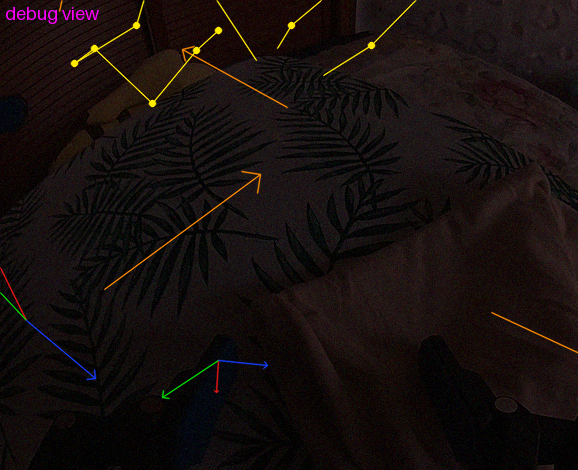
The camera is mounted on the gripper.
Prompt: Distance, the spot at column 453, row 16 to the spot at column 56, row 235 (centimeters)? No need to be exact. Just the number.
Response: 200

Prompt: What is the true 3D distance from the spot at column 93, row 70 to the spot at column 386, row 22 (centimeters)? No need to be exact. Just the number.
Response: 179

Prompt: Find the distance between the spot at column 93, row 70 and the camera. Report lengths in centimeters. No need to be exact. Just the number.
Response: 60

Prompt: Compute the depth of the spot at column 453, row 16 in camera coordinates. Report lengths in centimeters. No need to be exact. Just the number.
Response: 138

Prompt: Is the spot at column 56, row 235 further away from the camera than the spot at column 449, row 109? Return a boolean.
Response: False

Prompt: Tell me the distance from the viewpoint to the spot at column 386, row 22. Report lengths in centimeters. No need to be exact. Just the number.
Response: 171

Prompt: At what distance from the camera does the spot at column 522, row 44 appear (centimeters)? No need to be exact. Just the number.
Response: 120

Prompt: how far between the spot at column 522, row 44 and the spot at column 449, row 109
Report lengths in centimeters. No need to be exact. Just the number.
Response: 112

